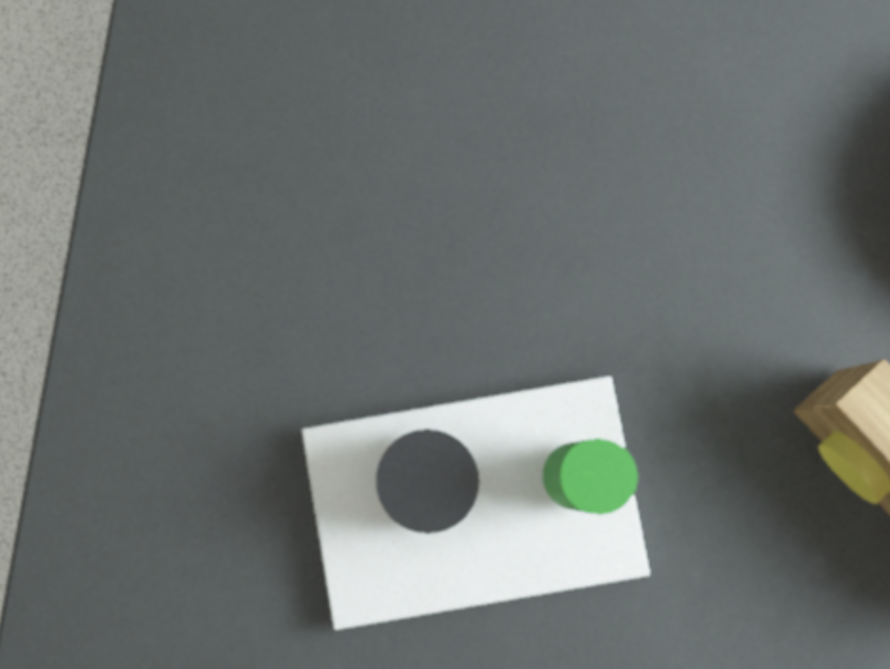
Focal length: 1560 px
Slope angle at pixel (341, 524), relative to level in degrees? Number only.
0
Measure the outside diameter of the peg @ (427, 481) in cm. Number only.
3.3
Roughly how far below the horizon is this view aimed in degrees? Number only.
84
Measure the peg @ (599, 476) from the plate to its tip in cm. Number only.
5.3
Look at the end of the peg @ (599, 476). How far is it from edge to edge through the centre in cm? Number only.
2.3
